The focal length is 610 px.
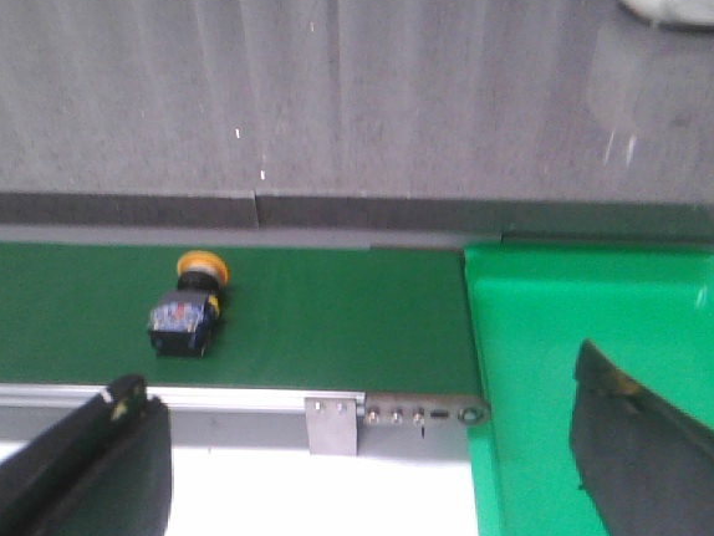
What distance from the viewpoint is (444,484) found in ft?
1.410

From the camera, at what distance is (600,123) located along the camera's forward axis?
0.629 meters

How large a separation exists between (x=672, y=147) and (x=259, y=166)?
0.395 metres

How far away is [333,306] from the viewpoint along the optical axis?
462 mm

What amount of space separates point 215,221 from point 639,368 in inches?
14.94

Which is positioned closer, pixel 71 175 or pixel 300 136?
pixel 71 175

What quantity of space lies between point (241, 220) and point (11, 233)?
215 mm

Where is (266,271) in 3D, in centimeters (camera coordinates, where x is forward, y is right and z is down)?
(48.9, -7.2, 0.3)

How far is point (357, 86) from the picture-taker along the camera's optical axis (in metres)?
0.700

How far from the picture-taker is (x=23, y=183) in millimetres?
547

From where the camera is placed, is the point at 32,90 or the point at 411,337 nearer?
the point at 411,337

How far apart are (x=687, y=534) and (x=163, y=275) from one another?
0.450 m

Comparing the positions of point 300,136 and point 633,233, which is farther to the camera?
point 300,136

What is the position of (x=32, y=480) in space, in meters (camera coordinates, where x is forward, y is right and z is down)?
(0.078, -0.041, 0.027)

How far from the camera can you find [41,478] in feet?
0.258

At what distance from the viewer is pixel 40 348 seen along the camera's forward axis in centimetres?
43.0

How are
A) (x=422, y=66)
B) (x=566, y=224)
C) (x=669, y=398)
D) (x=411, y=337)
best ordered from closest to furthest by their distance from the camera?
(x=411, y=337) → (x=669, y=398) → (x=566, y=224) → (x=422, y=66)

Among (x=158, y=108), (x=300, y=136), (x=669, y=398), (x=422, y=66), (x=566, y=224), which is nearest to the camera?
(x=669, y=398)

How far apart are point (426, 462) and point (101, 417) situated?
37.8 centimetres

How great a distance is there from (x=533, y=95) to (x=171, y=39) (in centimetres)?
48.3

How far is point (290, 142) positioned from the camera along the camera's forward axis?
60.1cm

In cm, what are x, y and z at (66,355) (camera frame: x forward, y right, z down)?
(42.7, -20.0, 6.0)

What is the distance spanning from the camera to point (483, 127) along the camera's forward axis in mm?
623
